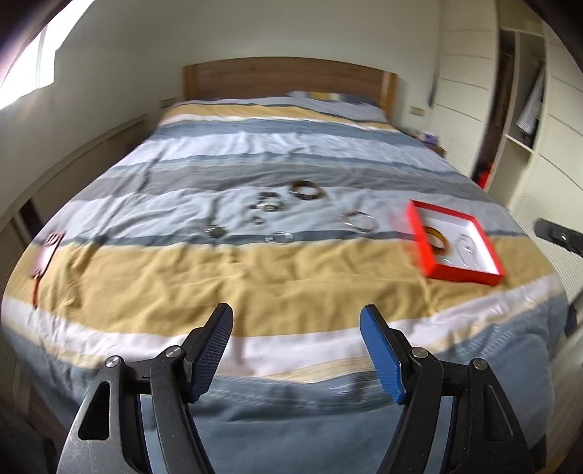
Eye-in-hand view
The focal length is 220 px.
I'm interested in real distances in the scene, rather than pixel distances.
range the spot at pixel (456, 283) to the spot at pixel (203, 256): 17.8in
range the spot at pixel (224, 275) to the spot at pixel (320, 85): 74.0in
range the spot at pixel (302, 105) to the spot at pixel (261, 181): 47.1in
